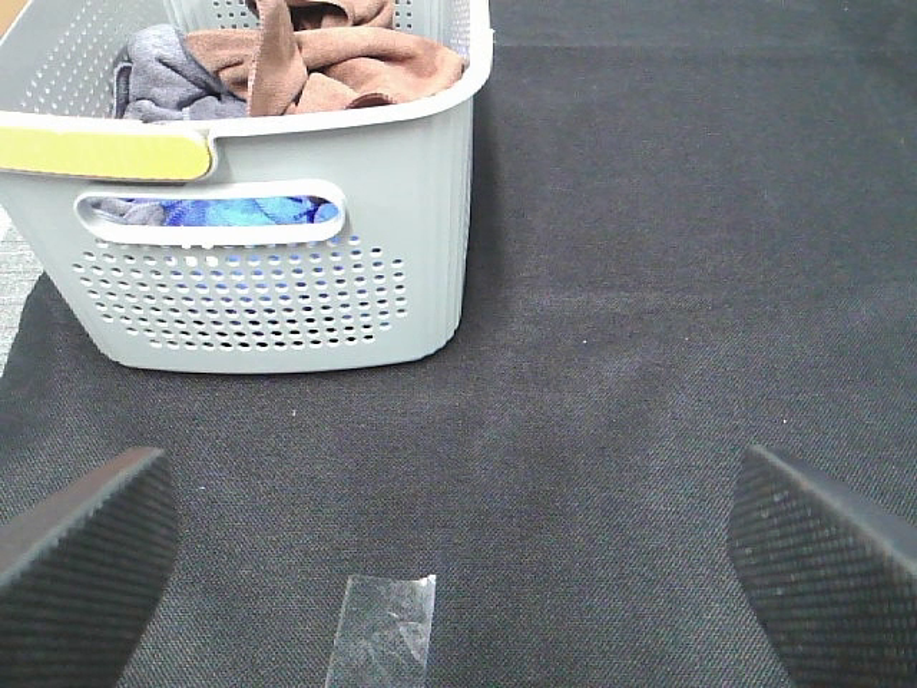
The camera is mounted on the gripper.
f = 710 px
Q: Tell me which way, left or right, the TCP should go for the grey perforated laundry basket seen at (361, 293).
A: Left
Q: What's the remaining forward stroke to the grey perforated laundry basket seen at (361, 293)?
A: 26.2 centimetres
